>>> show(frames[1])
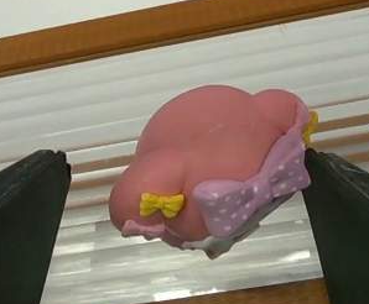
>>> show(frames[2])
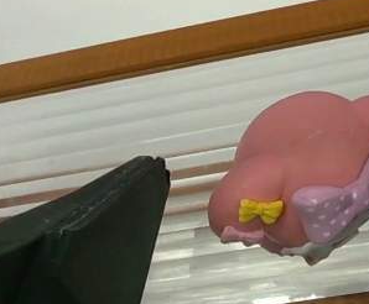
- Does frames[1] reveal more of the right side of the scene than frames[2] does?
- yes
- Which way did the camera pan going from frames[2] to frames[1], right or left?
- right
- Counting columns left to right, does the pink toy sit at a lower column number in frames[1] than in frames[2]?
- yes
